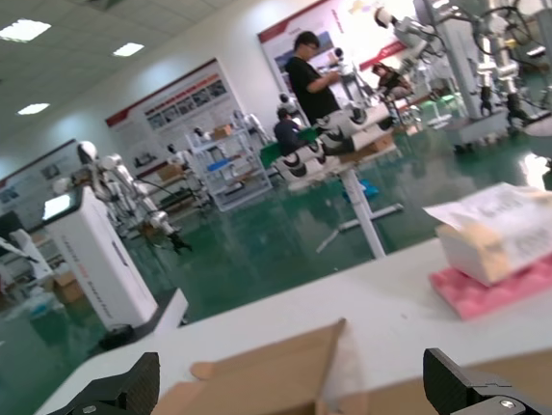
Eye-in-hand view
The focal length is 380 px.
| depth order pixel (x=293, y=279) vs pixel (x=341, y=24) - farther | pixel (x=341, y=24) |
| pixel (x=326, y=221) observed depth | 3.37 m |
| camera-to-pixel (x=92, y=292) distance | 2.15 m |
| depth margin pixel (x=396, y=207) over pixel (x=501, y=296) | 2.11 m |
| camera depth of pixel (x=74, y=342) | 3.43 m |
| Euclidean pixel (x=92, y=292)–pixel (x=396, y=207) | 1.99 m |
